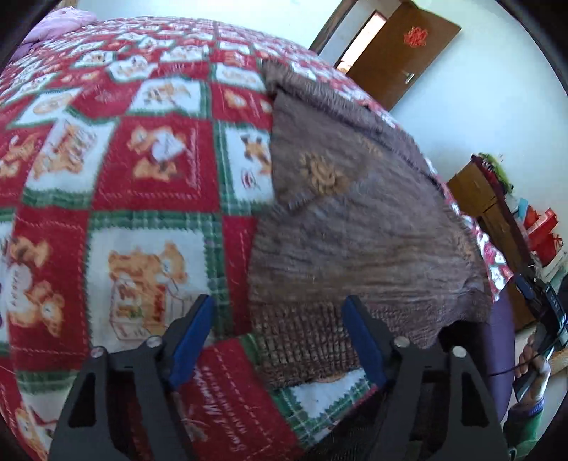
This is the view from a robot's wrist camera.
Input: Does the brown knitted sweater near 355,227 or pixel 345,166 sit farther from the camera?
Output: Pixel 345,166 is farther.
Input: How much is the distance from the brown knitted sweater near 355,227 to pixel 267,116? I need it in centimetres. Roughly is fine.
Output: Estimated: 15 cm.
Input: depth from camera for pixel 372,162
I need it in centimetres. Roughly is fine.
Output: About 26 cm from the camera.
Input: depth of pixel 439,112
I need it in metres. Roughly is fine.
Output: Pixel 439,112 sits about 1.40 m away.
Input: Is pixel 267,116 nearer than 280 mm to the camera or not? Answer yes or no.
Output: yes
